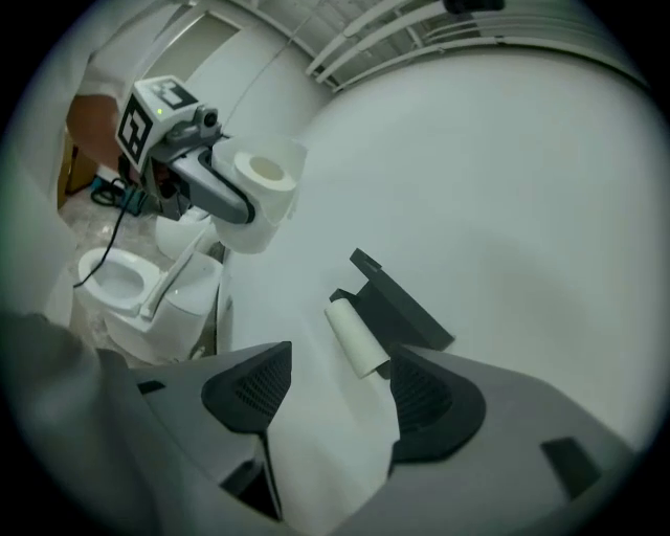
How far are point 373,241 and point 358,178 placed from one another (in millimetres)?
242

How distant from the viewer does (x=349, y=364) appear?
26.1cm

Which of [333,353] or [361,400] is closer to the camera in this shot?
[361,400]

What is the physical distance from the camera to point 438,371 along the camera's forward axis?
1.97 inches

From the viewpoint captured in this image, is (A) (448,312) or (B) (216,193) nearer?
(B) (216,193)

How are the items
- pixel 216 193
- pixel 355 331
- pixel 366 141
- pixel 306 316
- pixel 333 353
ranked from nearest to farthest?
pixel 216 193 → pixel 355 331 → pixel 333 353 → pixel 306 316 → pixel 366 141

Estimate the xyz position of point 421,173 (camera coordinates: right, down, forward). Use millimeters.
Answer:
(193, -207, 300)

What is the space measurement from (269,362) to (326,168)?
74.1cm

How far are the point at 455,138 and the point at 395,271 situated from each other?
366 millimetres

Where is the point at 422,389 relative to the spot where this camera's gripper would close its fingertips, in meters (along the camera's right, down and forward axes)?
(0.046, 0.003, -0.052)

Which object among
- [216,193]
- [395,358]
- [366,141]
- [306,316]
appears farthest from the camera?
[366,141]

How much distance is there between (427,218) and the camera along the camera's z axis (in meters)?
0.261

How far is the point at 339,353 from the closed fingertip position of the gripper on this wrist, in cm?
21.2

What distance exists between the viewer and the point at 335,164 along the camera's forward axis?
0.584 metres

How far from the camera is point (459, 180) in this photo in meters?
0.237

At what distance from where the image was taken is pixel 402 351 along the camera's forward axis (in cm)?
7.9

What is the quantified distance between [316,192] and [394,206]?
0.376 m

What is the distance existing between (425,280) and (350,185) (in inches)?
14.25

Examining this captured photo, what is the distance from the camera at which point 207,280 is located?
534mm

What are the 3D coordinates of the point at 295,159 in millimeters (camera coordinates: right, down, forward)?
(-40, -108, 140)

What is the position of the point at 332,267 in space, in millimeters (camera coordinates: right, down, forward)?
(-7, 5, 380)

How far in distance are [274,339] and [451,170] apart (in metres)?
0.619

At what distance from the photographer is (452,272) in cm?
20.7

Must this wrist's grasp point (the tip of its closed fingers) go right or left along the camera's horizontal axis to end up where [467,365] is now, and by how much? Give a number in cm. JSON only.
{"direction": "right", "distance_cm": 6.3}

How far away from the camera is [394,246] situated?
0.289 meters

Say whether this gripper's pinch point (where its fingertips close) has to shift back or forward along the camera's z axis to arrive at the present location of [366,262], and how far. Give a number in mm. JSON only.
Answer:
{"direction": "forward", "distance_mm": 106}
